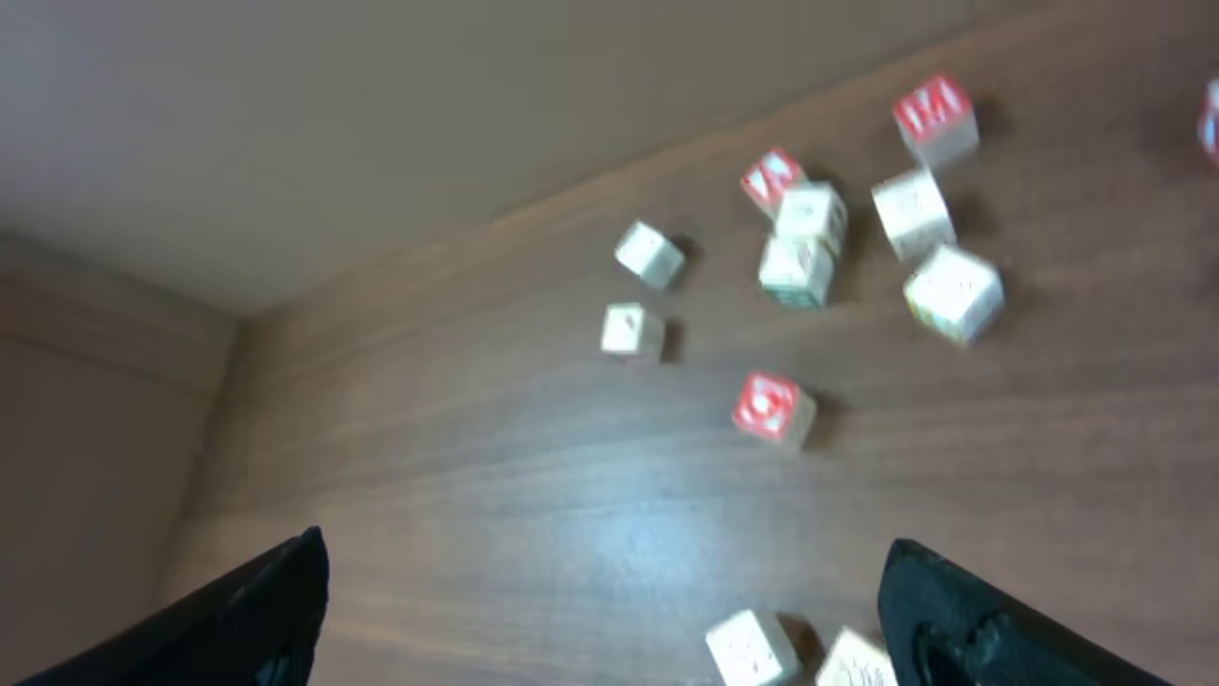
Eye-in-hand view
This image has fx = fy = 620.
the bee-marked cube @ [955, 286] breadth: 4.2 centimetres
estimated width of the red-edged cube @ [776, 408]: 4.2 centimetres
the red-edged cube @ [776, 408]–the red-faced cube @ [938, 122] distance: 17.7 centimetres
